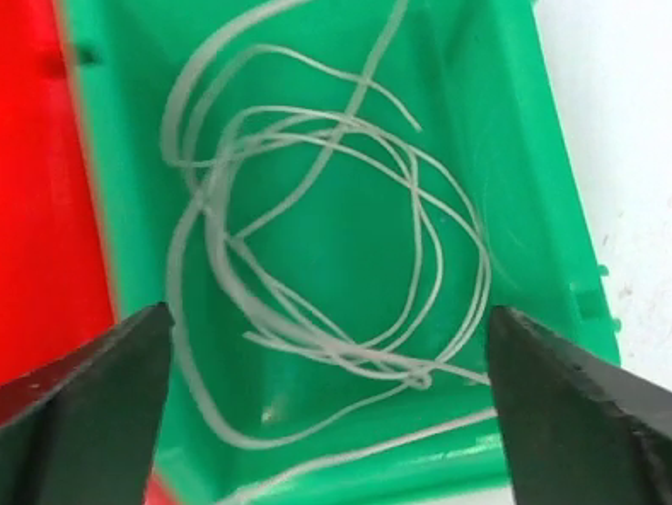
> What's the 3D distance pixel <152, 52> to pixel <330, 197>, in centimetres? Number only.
7.8
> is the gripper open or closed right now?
it's open, with a wide gap between the fingers.
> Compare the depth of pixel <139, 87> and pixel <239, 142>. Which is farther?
pixel <239, 142>
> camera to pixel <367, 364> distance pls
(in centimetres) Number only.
23.7
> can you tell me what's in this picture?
a gripper's two dark fingers are over a green plastic bin with pale, loosely coiled cords in it, and there's something red off to the left.
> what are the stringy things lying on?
the bottom of a green plastic bin
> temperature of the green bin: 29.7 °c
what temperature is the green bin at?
the green bin is at 29.7 °c.
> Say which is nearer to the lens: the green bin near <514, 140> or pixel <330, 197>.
green bin near <514, 140>
